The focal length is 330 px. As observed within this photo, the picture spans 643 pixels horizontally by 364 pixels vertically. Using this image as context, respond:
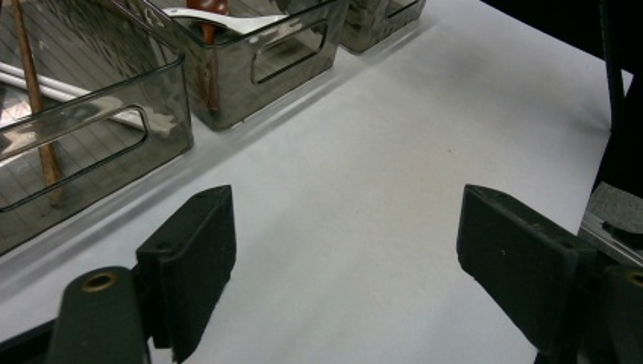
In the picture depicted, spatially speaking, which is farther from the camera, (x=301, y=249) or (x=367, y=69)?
(x=367, y=69)

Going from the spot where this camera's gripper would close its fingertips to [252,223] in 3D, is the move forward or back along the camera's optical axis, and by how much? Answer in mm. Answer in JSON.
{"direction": "forward", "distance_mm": 106}

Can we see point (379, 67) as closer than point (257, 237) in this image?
No

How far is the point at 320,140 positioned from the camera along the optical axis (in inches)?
10.80

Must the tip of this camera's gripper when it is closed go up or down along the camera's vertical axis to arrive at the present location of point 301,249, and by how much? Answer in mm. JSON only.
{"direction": "down", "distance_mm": 36}

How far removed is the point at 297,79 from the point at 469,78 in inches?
8.11

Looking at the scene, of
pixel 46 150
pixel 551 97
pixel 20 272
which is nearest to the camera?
pixel 20 272

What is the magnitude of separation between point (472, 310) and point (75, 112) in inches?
9.94

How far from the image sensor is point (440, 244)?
0.238 metres

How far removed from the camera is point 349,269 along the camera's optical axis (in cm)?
21.4

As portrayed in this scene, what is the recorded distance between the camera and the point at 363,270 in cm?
21.5

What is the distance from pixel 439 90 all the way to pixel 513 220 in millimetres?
302

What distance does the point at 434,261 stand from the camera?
0.752ft

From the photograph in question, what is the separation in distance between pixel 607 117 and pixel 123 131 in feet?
1.625

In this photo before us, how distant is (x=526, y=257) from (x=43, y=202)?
0.721 feet

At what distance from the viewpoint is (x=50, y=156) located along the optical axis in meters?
0.205

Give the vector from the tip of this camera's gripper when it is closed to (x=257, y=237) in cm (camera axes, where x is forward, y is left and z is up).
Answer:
(10.1, 5.1, -2.8)

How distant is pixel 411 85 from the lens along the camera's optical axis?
34.3cm

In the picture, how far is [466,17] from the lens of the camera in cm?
45.9

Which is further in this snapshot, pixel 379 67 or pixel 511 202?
pixel 379 67

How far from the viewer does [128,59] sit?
9.49 inches

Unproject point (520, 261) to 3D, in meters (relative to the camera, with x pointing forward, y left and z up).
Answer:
(0.074, -0.046, -0.018)

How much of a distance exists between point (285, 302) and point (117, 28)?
219mm

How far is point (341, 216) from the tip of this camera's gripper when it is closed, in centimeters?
12.4

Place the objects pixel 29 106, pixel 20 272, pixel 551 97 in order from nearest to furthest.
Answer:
pixel 20 272 < pixel 29 106 < pixel 551 97

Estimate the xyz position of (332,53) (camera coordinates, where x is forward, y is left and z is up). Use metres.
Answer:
(0.317, -0.011, 0.124)

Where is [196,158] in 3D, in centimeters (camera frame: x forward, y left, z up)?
(24.0, 9.1, 1.8)
